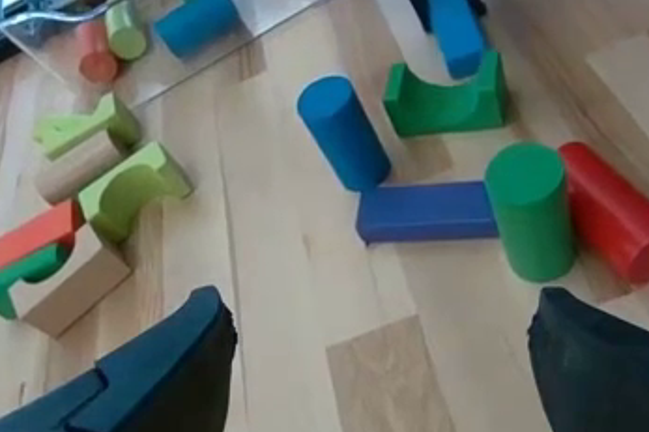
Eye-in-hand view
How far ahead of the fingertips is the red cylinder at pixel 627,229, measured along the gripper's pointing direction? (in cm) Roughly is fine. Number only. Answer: 12
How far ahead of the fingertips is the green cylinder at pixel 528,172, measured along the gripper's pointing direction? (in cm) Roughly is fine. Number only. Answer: 12
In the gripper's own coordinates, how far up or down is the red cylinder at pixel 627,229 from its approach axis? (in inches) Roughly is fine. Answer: 1 down
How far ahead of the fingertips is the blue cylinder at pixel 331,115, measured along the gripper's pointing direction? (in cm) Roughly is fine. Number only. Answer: 19
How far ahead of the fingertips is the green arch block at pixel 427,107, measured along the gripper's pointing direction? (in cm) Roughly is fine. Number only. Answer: 24
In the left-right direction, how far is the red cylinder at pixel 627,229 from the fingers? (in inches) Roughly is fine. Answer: 4 to the right
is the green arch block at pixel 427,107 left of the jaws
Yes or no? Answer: No.
